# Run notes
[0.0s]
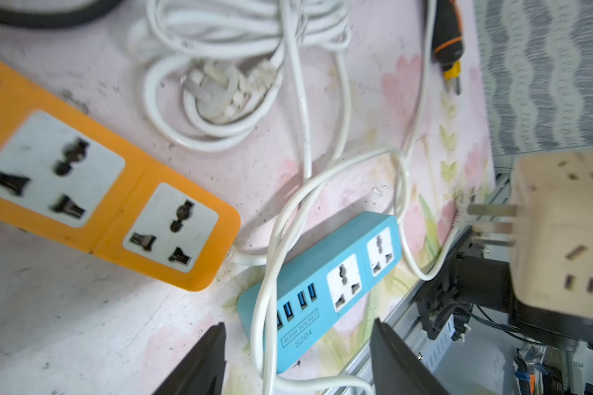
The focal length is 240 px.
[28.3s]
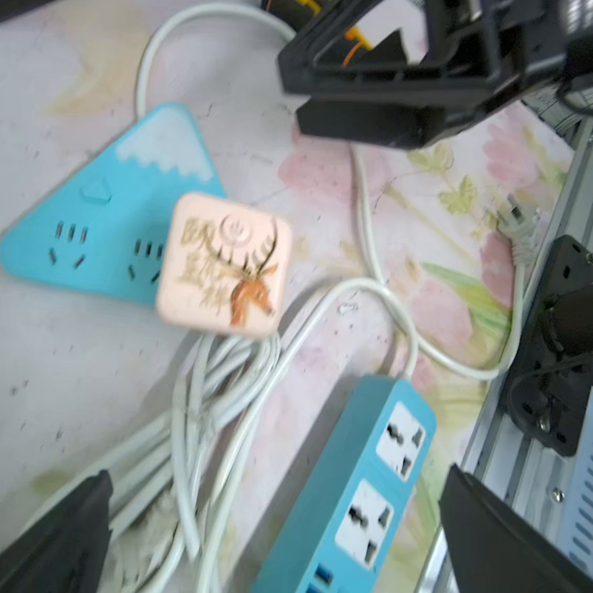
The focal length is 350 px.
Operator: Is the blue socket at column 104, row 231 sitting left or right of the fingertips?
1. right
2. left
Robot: 2
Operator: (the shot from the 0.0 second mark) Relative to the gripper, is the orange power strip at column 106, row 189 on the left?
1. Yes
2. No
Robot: 1
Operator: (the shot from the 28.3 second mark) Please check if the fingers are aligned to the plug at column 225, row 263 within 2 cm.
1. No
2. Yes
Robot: 1
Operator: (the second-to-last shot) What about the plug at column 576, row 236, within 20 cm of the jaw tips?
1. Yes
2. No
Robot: 1
